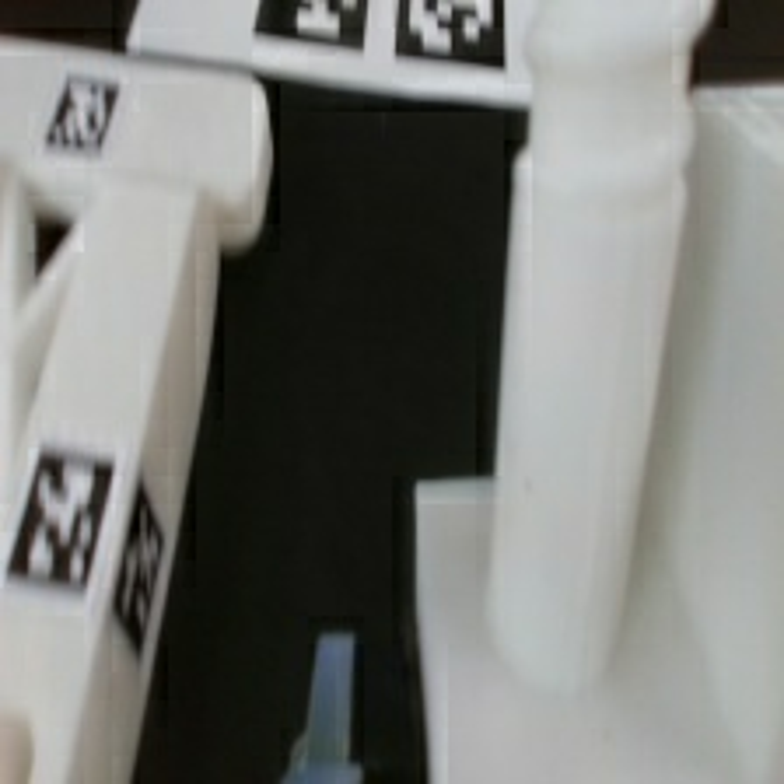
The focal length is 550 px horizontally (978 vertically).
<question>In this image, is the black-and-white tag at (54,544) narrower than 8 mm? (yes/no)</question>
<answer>No.</answer>
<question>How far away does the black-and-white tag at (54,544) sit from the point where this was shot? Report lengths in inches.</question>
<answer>5.2 in.</answer>
